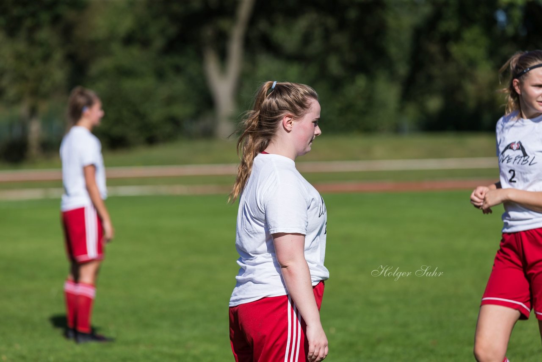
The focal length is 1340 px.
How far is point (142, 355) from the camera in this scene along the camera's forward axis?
11141mm

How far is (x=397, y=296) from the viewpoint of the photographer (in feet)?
50.2

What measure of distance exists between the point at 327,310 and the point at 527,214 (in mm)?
6476

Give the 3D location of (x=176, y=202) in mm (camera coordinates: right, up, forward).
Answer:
(-2476, -573, 35344)

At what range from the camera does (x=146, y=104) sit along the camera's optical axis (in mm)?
77312

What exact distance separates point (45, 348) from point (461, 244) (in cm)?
1097

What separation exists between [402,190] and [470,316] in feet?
85.0

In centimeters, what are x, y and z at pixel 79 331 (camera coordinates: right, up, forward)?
(-172, -135, 1210)

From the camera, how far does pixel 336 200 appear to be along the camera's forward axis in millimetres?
35031

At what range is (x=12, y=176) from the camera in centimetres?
5231

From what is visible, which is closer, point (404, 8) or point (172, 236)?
point (172, 236)

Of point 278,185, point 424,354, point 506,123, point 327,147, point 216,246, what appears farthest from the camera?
point 327,147

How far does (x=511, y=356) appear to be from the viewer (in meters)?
10.8

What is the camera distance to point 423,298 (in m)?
15.0

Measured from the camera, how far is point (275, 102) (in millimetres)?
6043

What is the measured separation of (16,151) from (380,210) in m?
43.6

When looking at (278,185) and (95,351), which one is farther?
(95,351)

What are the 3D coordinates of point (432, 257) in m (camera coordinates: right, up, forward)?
(2.32, -1.09, 19.30)

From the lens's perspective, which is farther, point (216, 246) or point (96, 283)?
point (216, 246)

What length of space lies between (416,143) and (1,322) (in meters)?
52.8

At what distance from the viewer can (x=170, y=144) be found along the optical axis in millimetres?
73125

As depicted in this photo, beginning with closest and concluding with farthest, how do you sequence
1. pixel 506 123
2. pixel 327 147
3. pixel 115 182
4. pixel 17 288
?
pixel 506 123 < pixel 17 288 < pixel 115 182 < pixel 327 147

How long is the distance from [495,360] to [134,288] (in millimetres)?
9428
